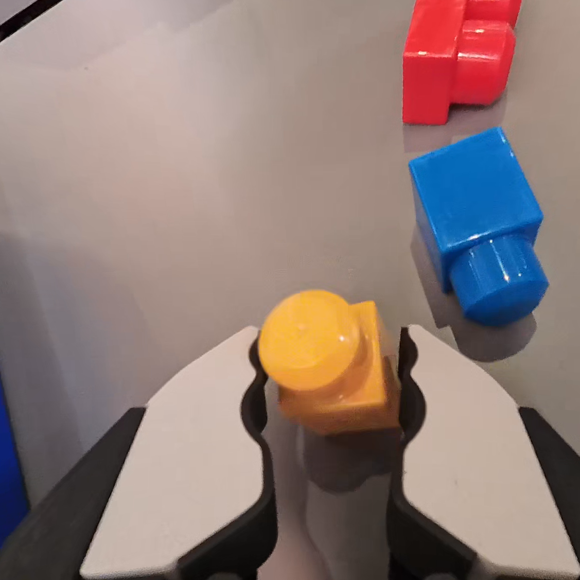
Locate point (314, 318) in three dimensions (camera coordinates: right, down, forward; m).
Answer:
(0.007, 0.008, 0.104)

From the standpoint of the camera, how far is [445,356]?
0.341 feet

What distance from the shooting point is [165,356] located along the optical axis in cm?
18.8

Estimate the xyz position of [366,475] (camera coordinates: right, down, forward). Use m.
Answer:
(0.027, 0.066, 0.133)

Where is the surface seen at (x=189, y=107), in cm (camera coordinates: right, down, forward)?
(-5.2, -9.5, 25.6)

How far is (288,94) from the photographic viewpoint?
231mm

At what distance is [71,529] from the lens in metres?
0.065

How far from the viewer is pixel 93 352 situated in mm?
204

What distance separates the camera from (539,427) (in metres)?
0.077

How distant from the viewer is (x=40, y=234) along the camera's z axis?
0.256 meters

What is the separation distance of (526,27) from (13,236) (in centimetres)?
28.2

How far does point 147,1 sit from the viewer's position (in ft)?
1.038

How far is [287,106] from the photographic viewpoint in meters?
0.228
